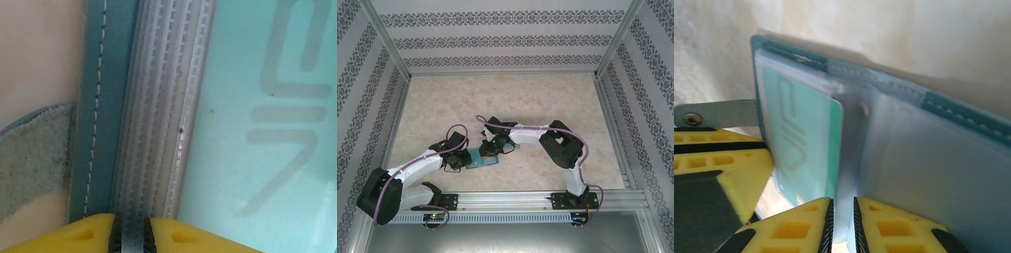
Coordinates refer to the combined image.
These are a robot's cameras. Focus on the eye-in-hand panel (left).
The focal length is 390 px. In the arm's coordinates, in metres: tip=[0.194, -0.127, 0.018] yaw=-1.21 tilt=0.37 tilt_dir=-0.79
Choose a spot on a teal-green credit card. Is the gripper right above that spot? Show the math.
Teal-green credit card: at (286, 148)
Where the gripper would land: (134, 235)
Error right in the image ≈ 0.036 m
Error up in the image ≈ 0.021 m
Image right, in the arm's axes = (cos(yaw), sin(yaw)) = (cos(-1.21), sin(-1.21)) = (0.353, -0.936)
Image up, in the arm's axes = (-sin(yaw), cos(yaw)) = (0.936, 0.353)
Move = error right × image right + error up × image up = 0.036 × (0.353, -0.936) + 0.021 × (0.936, 0.353) = (0.032, -0.026) m
Goal = tip + move = (0.194, -0.127) + (0.032, -0.026) = (0.226, -0.153) m
Distance to move = √(0.032² + (-0.026)²) = 0.041 m
Lined up (within 0.02 m)? 0.041 ≥ 0.02, so no
